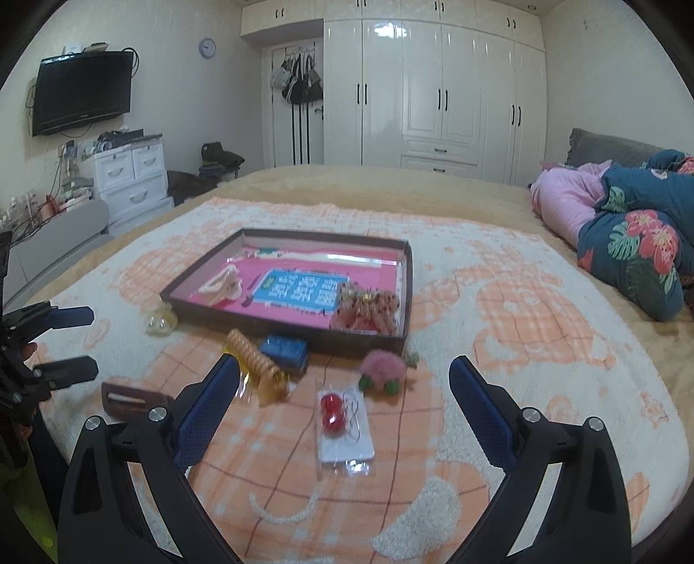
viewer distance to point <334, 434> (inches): 7
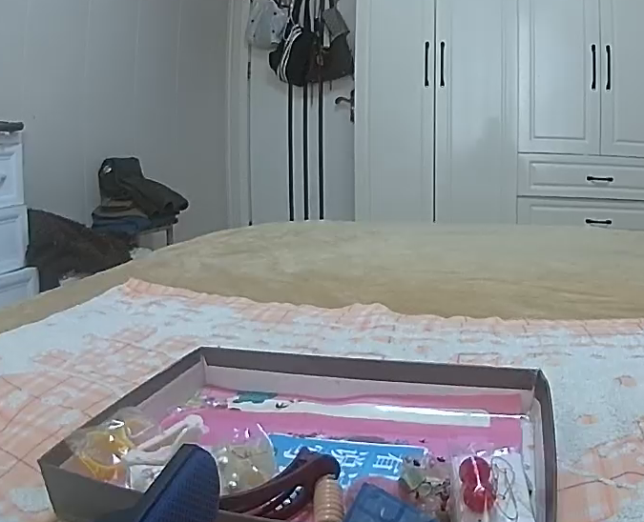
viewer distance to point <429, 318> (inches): 28
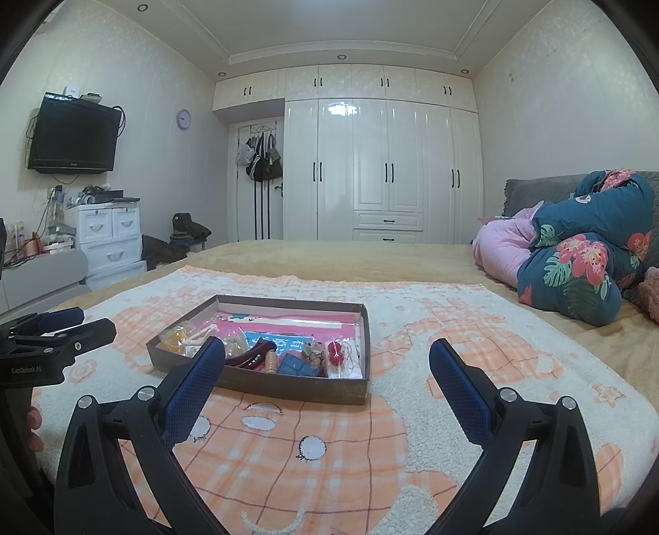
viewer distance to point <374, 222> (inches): 108
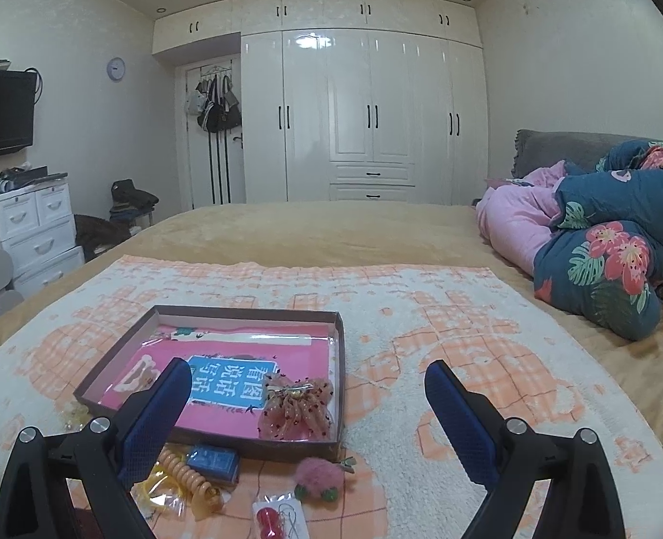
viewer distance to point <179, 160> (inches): 120
